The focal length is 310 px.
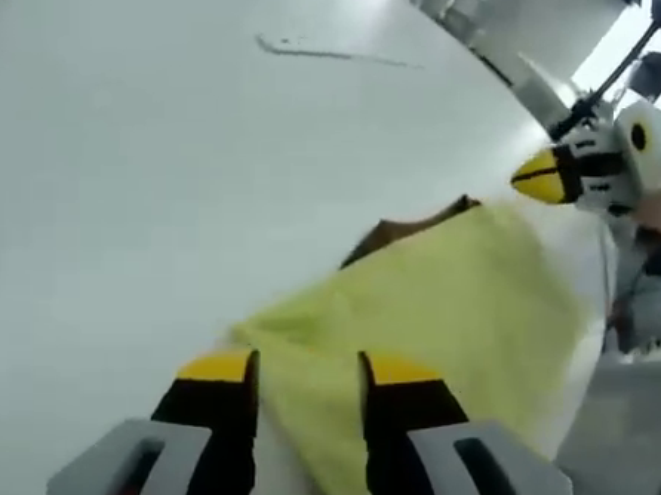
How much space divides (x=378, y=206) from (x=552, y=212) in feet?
1.212

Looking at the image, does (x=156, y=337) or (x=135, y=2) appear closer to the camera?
(x=156, y=337)

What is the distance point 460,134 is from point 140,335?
440 millimetres

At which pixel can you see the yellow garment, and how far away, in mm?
[442, 316], 225 mm

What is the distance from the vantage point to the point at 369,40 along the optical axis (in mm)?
456

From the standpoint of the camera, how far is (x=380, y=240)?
23.6cm

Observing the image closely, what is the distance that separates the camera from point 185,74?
0.251m

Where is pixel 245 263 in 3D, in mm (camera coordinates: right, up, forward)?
(-54, -10, 194)

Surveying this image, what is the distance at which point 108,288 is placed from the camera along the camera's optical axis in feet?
0.490

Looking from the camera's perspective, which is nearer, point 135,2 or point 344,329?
point 344,329

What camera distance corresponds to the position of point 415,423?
0.075 m

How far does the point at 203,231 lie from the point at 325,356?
0.109m

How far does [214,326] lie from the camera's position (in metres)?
0.168

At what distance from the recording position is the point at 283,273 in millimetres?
201

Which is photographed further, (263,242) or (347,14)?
(347,14)

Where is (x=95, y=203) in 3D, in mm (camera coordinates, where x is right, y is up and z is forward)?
(-155, 26, 165)

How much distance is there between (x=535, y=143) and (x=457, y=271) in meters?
0.539

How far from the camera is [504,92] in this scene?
0.675m
